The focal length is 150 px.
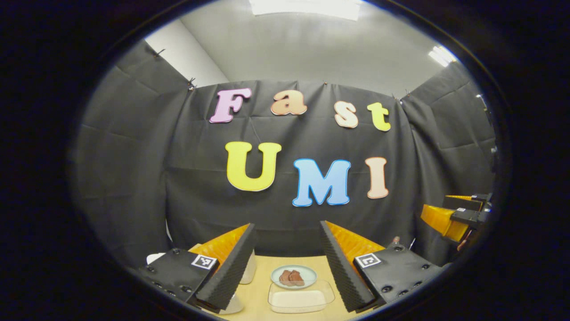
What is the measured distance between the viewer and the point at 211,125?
0.888m

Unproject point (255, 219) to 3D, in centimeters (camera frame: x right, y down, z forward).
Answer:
(-18.0, 38.9, 78.1)

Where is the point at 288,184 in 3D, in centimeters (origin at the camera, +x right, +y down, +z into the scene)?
(1.8, 14.5, 82.3)

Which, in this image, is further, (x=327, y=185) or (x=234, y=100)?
(x=234, y=100)

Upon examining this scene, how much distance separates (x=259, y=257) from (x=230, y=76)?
3231 mm

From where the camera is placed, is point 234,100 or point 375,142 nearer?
point 375,142

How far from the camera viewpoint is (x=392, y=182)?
71.8 cm

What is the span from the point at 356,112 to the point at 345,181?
1.914 feet

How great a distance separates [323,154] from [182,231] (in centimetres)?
118.2

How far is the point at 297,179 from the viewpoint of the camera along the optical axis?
828 mm

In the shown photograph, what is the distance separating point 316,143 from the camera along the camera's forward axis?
34.06 inches

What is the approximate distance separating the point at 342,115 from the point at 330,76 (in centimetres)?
171.8

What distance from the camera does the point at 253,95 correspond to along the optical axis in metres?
0.940

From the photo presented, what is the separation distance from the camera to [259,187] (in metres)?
0.817

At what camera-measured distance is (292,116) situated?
36.03 inches

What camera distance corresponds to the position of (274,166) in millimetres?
844

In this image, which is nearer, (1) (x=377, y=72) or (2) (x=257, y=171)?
(2) (x=257, y=171)

